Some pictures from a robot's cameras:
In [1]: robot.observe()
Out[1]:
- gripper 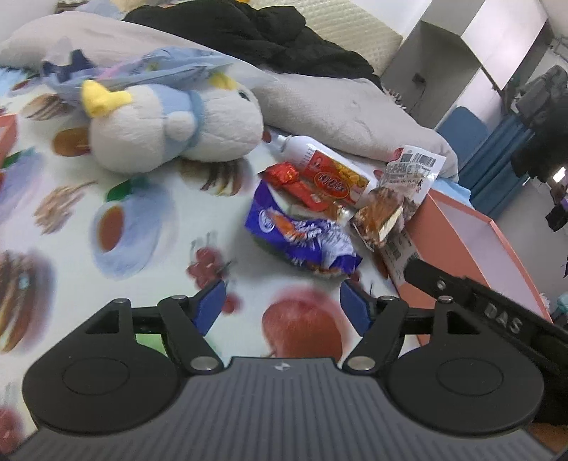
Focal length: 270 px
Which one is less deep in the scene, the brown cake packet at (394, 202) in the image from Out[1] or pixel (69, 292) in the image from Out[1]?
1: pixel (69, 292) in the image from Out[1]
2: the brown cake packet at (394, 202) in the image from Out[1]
1

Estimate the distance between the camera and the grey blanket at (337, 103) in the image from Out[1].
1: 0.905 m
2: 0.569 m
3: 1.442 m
2

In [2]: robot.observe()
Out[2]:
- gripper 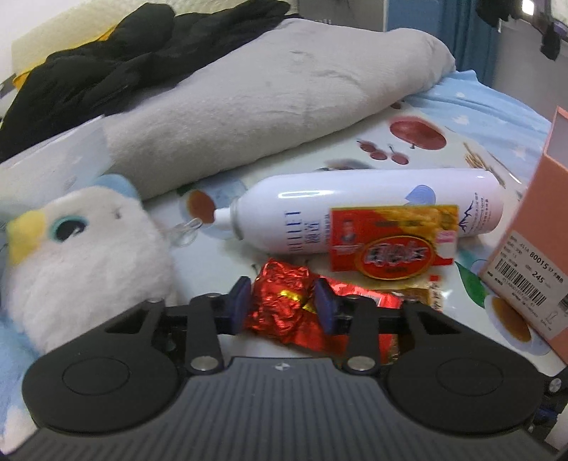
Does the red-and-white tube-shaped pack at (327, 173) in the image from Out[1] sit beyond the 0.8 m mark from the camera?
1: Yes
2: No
2

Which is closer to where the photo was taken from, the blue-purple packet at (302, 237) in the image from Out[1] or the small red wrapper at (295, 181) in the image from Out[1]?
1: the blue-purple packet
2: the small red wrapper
1

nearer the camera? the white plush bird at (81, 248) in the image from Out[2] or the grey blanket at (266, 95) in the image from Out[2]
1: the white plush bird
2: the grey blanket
1

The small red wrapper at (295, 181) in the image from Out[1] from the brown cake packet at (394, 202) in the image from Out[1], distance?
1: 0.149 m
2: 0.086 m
1

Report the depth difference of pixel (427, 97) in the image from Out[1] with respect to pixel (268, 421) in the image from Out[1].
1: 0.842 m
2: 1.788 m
2

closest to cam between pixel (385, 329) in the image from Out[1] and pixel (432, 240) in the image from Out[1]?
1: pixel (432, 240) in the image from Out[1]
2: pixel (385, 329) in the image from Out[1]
2

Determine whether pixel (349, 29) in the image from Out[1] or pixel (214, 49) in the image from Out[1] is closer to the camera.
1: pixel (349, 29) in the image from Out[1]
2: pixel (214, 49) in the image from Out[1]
2

